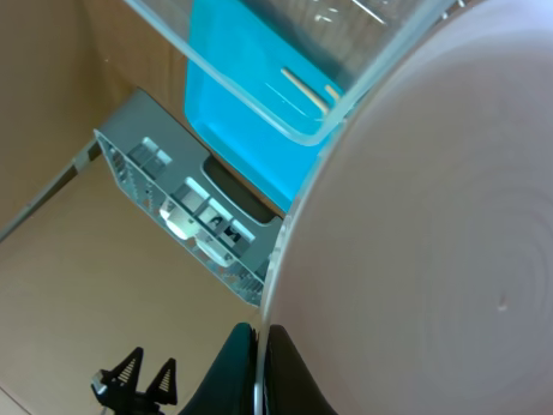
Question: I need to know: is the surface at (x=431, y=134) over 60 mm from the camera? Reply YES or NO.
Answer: YES

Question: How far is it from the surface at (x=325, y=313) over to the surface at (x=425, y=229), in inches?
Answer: ~1.6 in

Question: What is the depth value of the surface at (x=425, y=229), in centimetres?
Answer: That's 11.7 cm.

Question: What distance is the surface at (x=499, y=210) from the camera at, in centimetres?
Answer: About 12.7 cm.

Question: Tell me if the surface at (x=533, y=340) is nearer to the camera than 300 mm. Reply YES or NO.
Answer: YES

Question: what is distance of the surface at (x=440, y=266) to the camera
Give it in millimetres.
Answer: Around 121 mm.

